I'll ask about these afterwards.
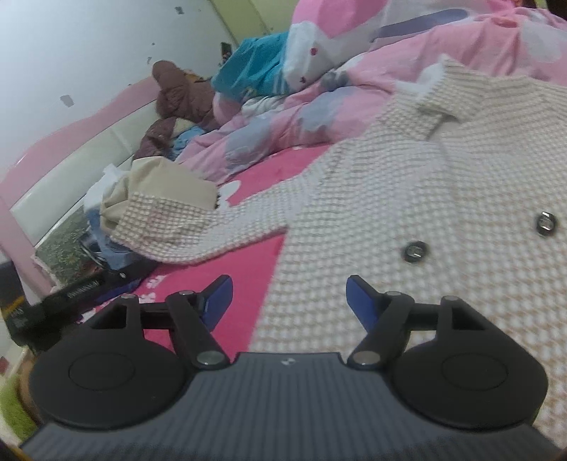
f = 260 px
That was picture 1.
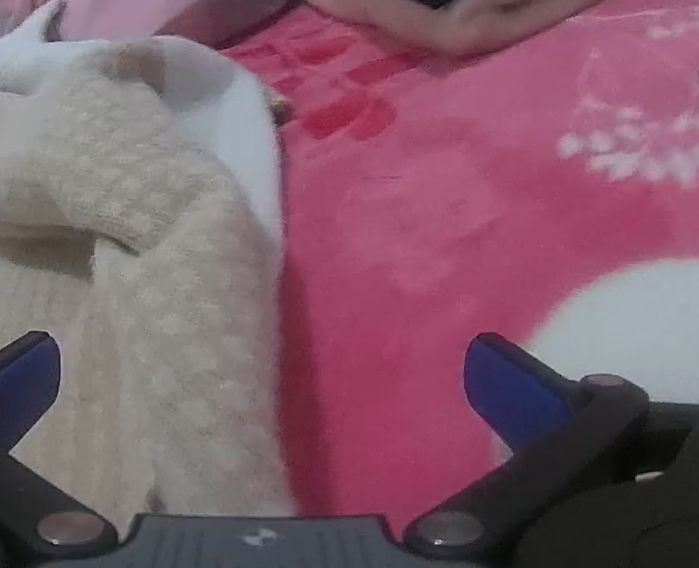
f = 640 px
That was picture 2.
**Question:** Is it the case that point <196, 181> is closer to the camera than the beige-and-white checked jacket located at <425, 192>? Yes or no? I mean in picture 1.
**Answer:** no

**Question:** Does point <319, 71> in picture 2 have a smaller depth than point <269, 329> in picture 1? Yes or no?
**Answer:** no

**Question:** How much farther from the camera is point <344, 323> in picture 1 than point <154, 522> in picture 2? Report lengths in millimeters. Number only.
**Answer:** 152

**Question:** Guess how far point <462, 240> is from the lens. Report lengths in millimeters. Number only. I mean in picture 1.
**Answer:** 210

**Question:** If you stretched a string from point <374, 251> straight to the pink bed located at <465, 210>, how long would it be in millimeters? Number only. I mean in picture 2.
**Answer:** 37

